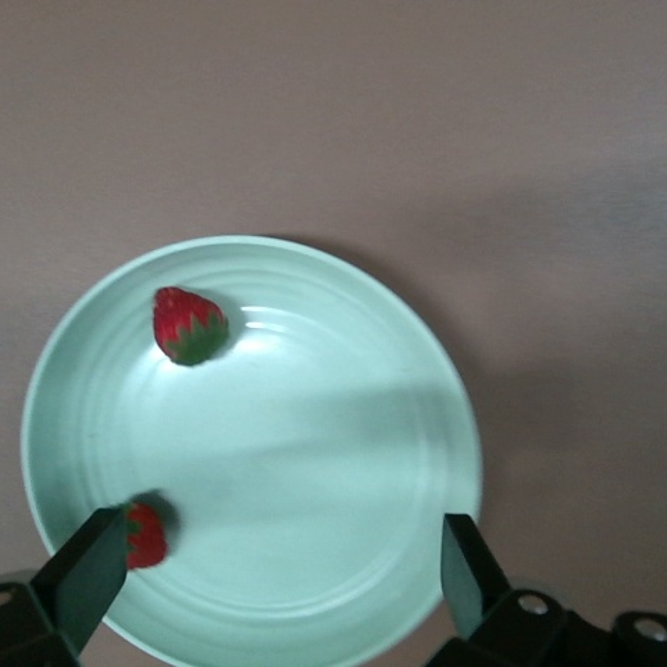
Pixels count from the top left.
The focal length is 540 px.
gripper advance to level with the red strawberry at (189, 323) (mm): 58
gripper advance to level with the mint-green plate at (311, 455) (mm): 82
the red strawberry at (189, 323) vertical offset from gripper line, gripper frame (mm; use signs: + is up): +64
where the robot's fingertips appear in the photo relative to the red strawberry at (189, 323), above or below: below
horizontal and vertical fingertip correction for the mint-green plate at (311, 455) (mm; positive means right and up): +7, +2
